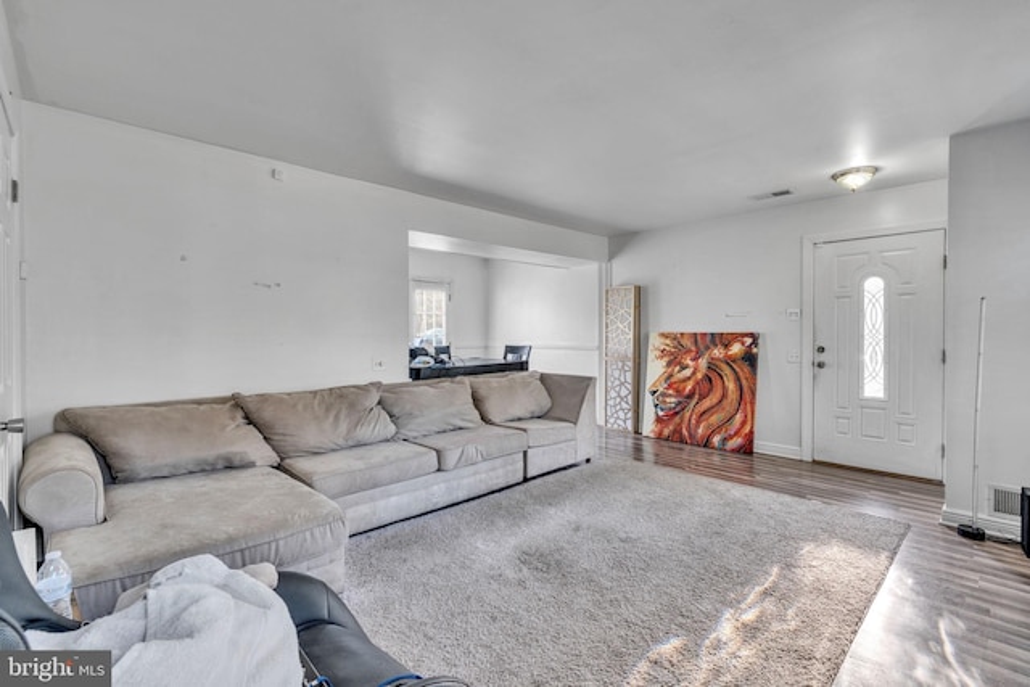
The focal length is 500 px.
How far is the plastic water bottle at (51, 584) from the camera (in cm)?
142.6
